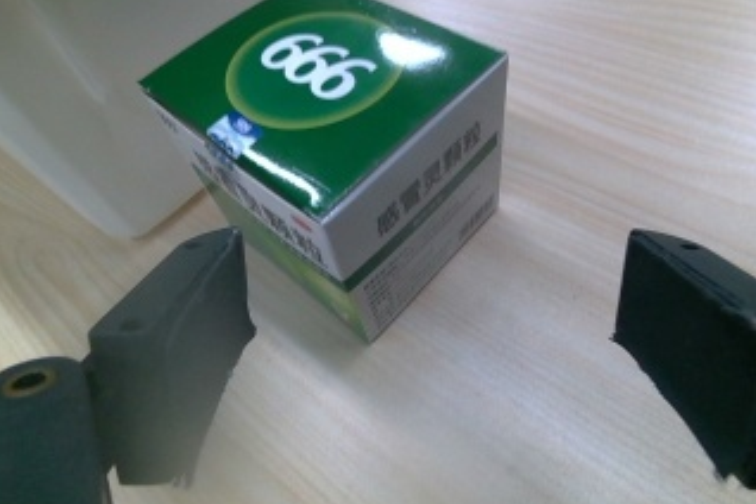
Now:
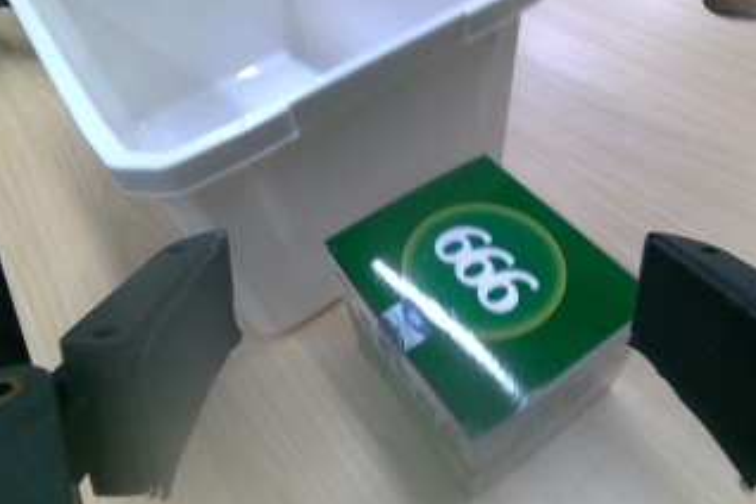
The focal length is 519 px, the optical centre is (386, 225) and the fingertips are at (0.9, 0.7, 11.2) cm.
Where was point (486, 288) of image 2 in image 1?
[319, 81]
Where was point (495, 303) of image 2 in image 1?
[330, 91]
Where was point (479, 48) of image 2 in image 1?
out of view
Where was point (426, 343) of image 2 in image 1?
[257, 144]
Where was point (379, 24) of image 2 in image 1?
out of view
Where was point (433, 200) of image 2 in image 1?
[256, 21]
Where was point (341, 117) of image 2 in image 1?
out of view
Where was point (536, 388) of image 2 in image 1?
[383, 157]
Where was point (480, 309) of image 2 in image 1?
[314, 100]
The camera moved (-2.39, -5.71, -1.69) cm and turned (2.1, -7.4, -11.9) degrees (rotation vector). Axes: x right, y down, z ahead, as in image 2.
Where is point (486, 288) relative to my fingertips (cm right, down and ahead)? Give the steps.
Match in image 1: (319, 81)
Lens distortion: small
Corrected for the turn = (319, 81) rotated by (-2.1, 7.4, 11.9) degrees = (415, 98)
Parallax in y = 98 - 288 = -190 px
Pixels from centre = 98 - 225 = -127 px
Depth = (focal length * move down - pixels from centre * move ahead) / parallax = (519 * (-5.71) - (-127) * (-1.69)) / (-190) = (-2963.49 - 214.63) / (-190) = -3178.12 / (-190) = 16.7 cm
Right of the camera = (x - centre x) * depth / focal length = (486 - 386) * 16.7 / 519 = 3.2 cm
Down from the camera = (y - centre y) * depth / focal length = (288 - 225) * 16.7 / 519 = 2.0 cm
From the fingertips = (right, down, depth) - fingertips = (3.2, 2.0, 16.7) - (0.9, 0.7, 11.2) = (2.3, 1.3, 5.5) cm
Between the fingers? no
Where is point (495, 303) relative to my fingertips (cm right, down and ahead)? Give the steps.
Match in image 1: (330, 91)
Lens distortion: small
Corrected for the turn = (330, 91) rotated by (-2.1, 7.4, 11.9) degrees = (423, 110)
Parallax in y = 110 - 303 = -193 px
Pixels from centre = 110 - 225 = -115 px
Depth = (focal length * move down - pixels from centre * move ahead) / parallax = (519 * (-5.71) - (-115) * (-1.69)) / (-193) = (-2963.49 - 194.35) / (-193) = -3157.84 / (-193) = 16.4 cm
Right of the camera = (x - centre x) * depth / focal length = (495 - 386) * 16.4 / 519 = 3.4 cm
Down from the camera = (y - centre y) * depth / focal length = (303 - 225) * 16.4 / 519 = 2.5 cm
From the fingertips = (right, down, depth) - fingertips = (3.4, 2.5, 16.4) - (0.9, 0.7, 11.2) = (2.5, 1.8, 5.2) cm
Between the fingers? no
